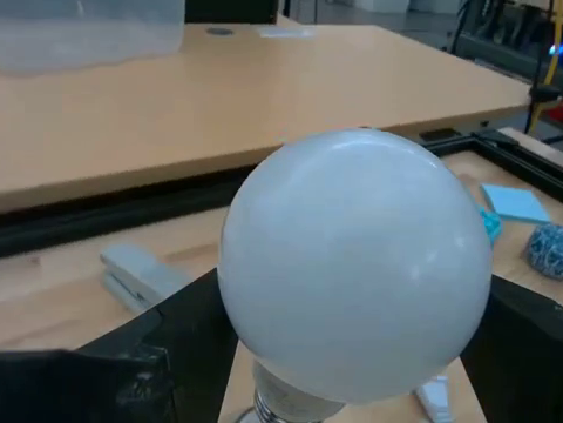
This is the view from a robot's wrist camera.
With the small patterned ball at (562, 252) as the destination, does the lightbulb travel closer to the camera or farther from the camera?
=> Farther.
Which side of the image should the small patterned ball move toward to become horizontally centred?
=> Left.
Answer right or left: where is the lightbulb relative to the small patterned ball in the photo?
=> Left.
